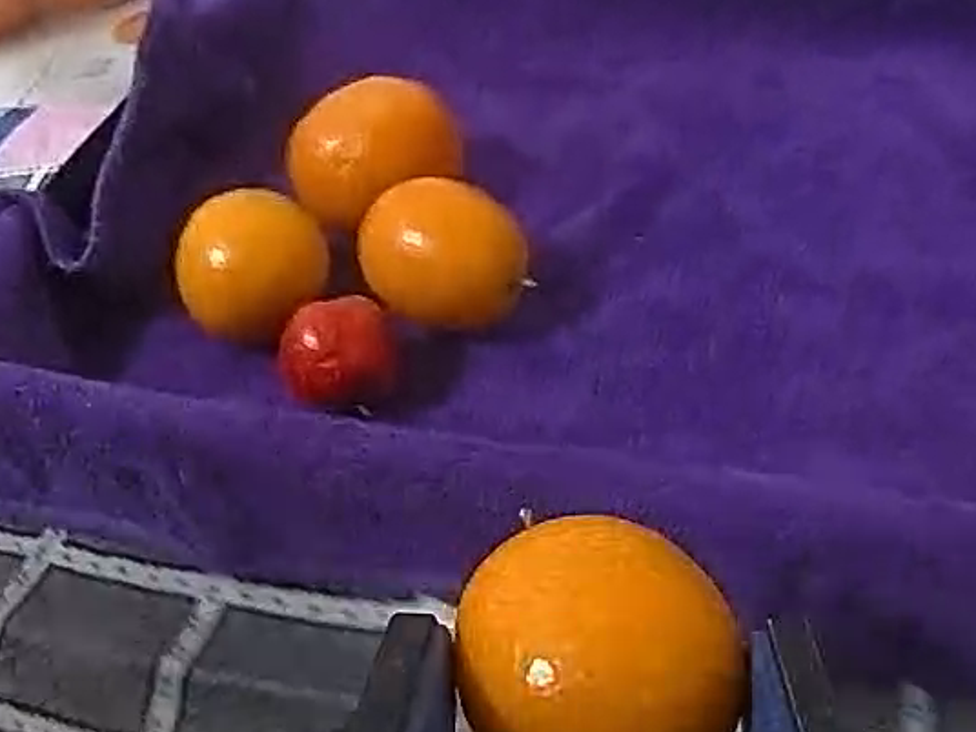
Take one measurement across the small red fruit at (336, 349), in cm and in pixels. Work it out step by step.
Real size ≈ 2.4 cm
Endpoints: (281, 377), (388, 324)
Apparent size = √((388 - 281)² + (377 - 324)²) = 119 px
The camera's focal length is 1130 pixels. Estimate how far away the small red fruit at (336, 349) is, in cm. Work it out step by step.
Depth = focal length × real size / apparent size = 1130 × 2.4 / 119 = 22.8 cm
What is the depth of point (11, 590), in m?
0.201
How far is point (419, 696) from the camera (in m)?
0.101
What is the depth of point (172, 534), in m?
0.200
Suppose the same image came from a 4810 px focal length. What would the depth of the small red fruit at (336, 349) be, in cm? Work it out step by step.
Depth = focal length × real size / apparent size = 4810 × 2.4 / 119 = 97.0 cm
